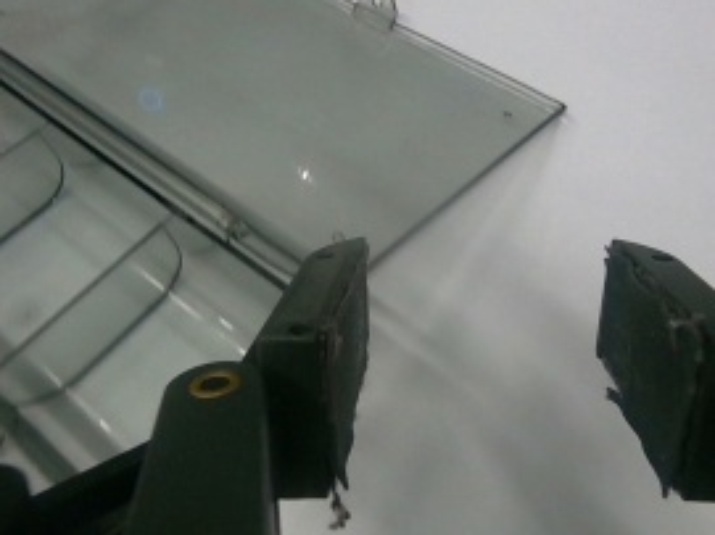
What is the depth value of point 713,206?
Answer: roughly 178 mm
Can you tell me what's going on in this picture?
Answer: A dark gripper with two worn, open jaws is held above a pale surface where a clear, see-through case with compartments lies open.
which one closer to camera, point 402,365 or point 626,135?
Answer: point 402,365
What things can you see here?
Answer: A clear open case with dividers inside, a pale surface, and the two dark jaws of a gripper.
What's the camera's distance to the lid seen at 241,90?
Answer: roughly 226 mm
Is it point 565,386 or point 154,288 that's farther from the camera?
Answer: point 154,288
